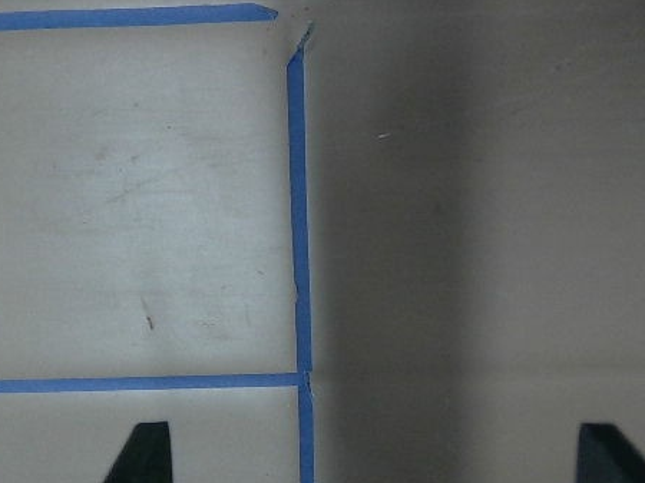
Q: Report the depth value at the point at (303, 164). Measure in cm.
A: 40.9 cm
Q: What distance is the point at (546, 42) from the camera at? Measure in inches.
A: 15.2 in
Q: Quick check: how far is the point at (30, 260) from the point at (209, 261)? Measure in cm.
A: 11.5 cm
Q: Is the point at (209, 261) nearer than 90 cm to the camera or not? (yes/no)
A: yes
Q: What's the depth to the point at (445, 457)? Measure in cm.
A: 48.0 cm
